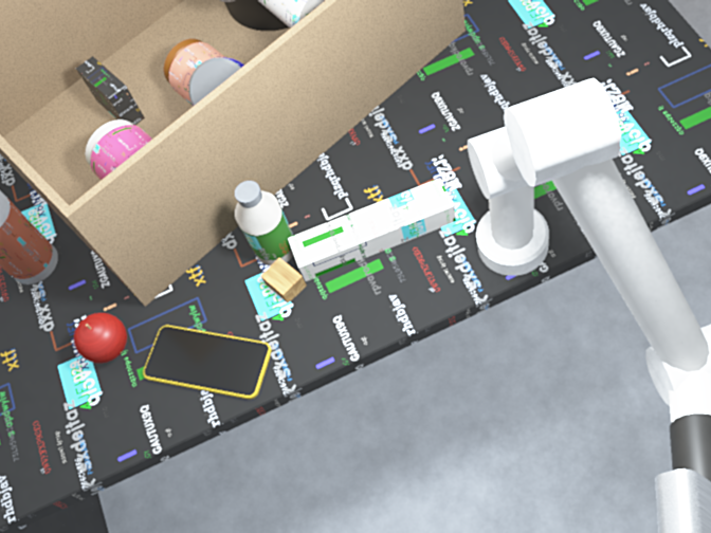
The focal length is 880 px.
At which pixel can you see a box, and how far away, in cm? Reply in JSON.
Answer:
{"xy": [372, 230], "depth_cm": 109.4}

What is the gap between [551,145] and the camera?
672mm

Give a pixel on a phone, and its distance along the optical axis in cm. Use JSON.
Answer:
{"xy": [207, 362], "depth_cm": 108.1}

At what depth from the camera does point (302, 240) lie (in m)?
1.104

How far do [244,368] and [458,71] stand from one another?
0.519 m

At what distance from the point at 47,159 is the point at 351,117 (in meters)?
0.449

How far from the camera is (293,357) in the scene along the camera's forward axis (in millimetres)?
1073

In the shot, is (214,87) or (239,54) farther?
(239,54)

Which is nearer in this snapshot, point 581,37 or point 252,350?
point 252,350

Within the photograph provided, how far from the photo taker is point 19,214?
3.678 feet

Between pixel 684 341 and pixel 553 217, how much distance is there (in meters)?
0.298

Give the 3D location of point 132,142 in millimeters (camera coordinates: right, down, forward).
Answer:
(-291, -163, 1163)

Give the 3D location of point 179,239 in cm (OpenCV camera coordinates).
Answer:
(-22.0, -3.4, 111.0)

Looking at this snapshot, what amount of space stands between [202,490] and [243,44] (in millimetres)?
954

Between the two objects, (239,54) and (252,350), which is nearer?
(252,350)

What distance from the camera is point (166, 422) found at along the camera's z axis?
1062mm

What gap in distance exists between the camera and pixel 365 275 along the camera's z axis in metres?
1.110

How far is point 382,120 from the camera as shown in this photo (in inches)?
48.15

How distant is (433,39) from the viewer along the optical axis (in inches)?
48.51

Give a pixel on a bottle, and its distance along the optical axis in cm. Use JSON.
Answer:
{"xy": [262, 223], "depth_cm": 105.6}
